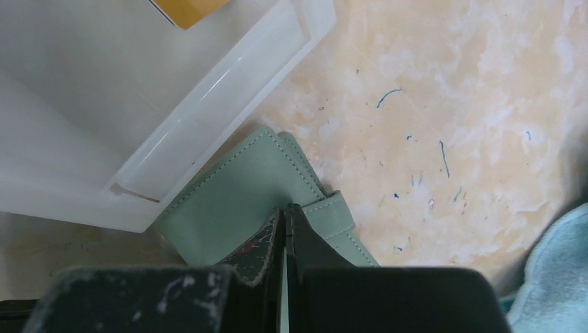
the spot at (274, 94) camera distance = 15 cm.
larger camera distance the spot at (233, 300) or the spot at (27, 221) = The spot at (27, 221).
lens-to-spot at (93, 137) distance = 13 cm.
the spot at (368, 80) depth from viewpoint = 16 cm.
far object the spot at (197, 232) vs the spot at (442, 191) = The spot at (442, 191).
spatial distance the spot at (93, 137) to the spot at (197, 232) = 6 cm.
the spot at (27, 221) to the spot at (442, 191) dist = 21 cm.
